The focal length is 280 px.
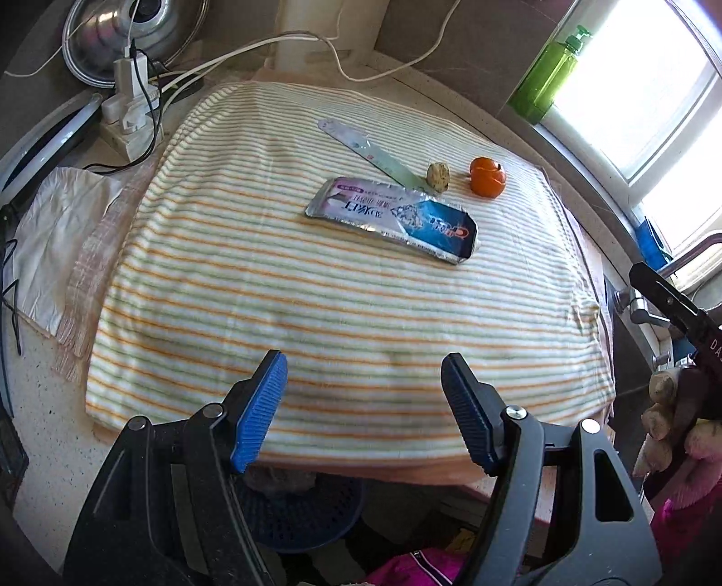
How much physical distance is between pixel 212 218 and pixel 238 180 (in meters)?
0.049

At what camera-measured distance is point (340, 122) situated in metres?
0.313

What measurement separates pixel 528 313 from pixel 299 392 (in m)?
0.226

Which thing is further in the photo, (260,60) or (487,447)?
(260,60)

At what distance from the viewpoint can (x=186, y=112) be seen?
0.904 feet

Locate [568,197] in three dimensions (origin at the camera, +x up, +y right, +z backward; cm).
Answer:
(20.2, 44.3, -45.5)

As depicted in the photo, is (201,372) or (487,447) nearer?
(487,447)

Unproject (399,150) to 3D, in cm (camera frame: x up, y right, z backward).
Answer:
(18.0, 4.9, -32.2)

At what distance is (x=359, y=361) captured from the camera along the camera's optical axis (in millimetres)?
193

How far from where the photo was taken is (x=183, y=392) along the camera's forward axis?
0.498ft

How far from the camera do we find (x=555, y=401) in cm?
20.9

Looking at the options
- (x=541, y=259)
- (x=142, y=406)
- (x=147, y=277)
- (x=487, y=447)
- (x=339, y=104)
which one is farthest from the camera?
(x=339, y=104)

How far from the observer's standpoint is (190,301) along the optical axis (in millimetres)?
174

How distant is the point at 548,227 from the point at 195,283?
430 mm

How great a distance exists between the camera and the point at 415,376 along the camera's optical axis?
196 mm

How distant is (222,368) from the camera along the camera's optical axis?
0.167 m

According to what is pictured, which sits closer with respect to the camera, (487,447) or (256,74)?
(487,447)

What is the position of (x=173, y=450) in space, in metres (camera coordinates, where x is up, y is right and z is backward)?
(-0.047, -0.055, -0.060)

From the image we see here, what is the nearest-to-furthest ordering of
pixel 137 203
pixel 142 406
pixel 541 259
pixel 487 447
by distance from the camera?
pixel 487 447
pixel 142 406
pixel 137 203
pixel 541 259

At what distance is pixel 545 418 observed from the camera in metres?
0.200

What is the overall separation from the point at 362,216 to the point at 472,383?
180 mm

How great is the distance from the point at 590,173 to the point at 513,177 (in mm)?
334

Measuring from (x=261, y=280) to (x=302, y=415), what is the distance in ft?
0.329
